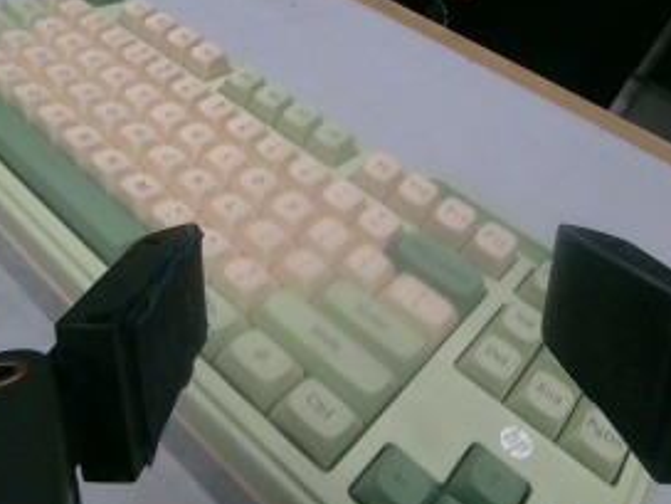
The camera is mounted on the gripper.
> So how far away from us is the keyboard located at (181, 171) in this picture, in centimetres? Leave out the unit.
21.3
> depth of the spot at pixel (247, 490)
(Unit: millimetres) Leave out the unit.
154
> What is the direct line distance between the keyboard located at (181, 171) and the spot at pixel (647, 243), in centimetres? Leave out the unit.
26.0
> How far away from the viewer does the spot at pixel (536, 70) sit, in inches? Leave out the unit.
66.9
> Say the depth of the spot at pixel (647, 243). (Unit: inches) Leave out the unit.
12.1
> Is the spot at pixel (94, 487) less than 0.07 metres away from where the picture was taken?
Nope
